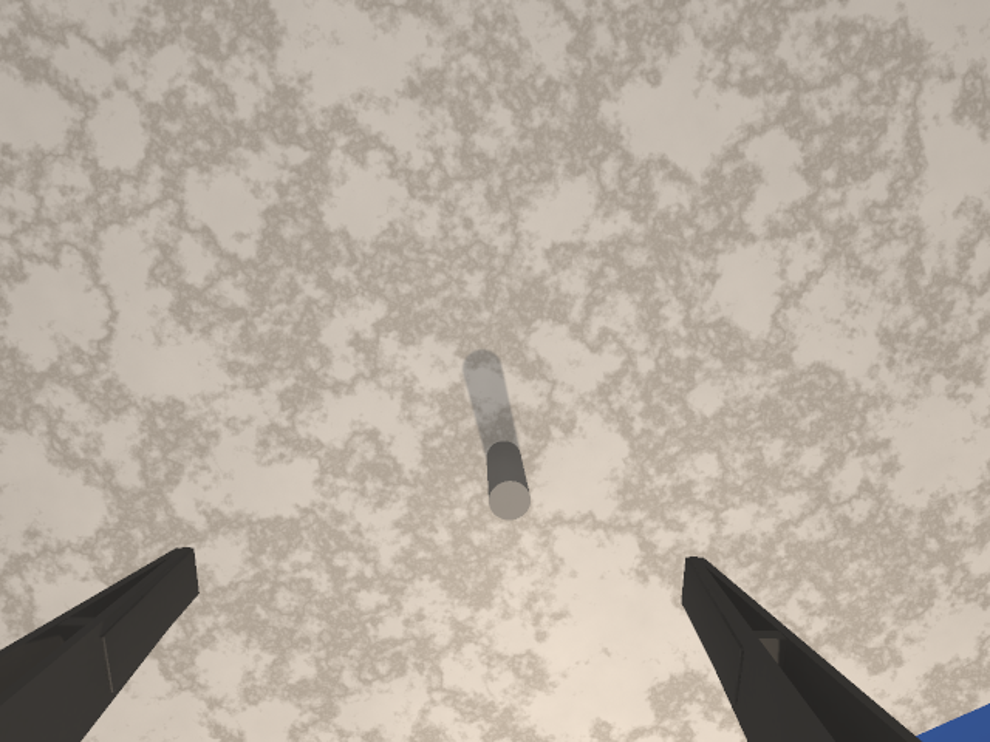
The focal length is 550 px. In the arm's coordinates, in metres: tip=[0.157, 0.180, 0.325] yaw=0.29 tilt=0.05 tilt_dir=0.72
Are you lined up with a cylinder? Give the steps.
Cylinder: at (506, 481)
Spot straight below the gripper: (466, 337)
Gap right in the picture ≈ 0.026 m
Gap up in the picture ≈ -0.079 m
Picture right, in the arm's axes = (cos(yaw), sin(yaw)) = (cos(0.29), sin(0.29)) = (0.958, 0.286)
Picture up, in the arm's axes = (-sin(yaw), cos(yaw)) = (-0.286, 0.958)
Move = gap right × picture right + gap up × picture up = 0.026 × (0.958, 0.286) + (-0.079) × (-0.286, 0.958) = (0.048, -0.068) m
Goal = tip + move = (0.157, 0.180) + (0.048, -0.068) = (0.205, 0.112) m
Length of the move = √(0.048² + (-0.068)²) = 0.083 m
Lined up (within 0.02 m)? 0.083 ≥ 0.02, so no
